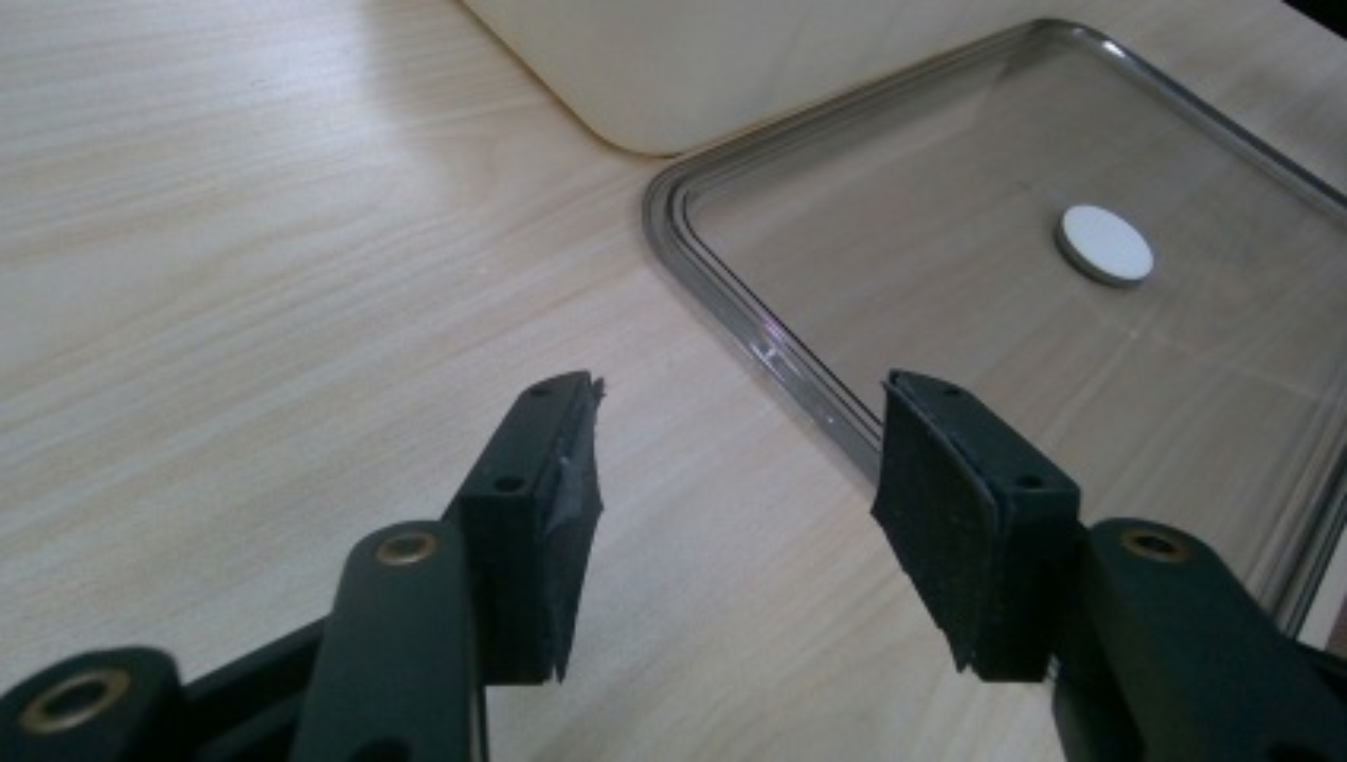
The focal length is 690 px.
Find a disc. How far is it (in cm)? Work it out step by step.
Location: (1107, 246)
Edge pixels: (1059, 223), (1150, 269)
Size in the image = √((1150 − 1059)² + (269 − 223)²) = 102 px
Physical size ≈ 3.6 cm
Distance from the camera = focal length × physical size ÷ size in the image = 690 × 3.6 ÷ 102 = 24.4 cm
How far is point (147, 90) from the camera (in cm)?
19.0
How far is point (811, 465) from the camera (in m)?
0.18
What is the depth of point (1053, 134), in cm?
29.5
